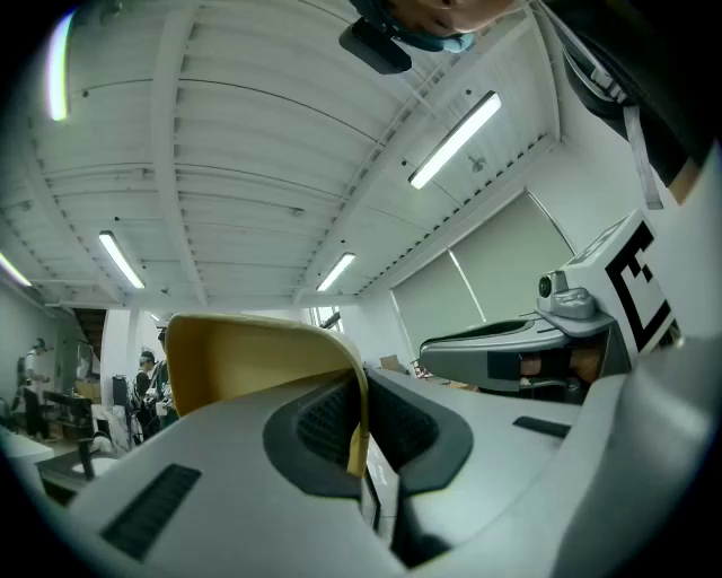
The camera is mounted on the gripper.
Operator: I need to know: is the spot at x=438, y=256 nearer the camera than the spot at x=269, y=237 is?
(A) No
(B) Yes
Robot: A
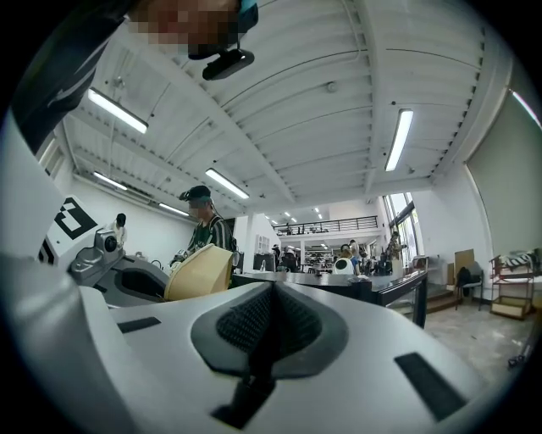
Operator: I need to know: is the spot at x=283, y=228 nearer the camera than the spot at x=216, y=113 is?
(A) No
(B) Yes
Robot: A
